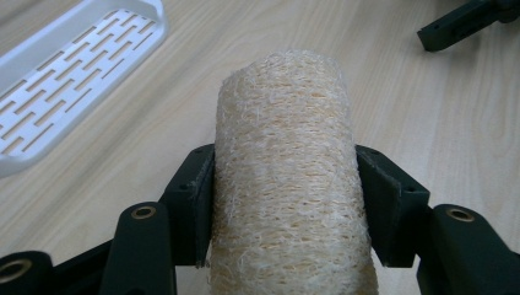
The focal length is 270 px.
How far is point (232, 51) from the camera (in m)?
0.198
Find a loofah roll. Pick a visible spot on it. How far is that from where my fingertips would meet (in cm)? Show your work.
Where the fingertips would meet: pixel (284, 162), depth ≈ 11.2 cm
Loofah roll: pixel (291, 240), depth ≈ 5.4 cm
Ahead = object depth − fingertip depth = 5.4 − 11.2 = -5.8 cm
Right of the fingertips ≈ -0.4 cm
Down from the fingertips ≈ 1.2 cm
Total distance = √(ahead² + right² + down²) = √((-5.8)² + (-0.4)² + 1.2²) = 5.9 cm
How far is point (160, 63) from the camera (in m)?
0.191
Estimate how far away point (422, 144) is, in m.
0.162
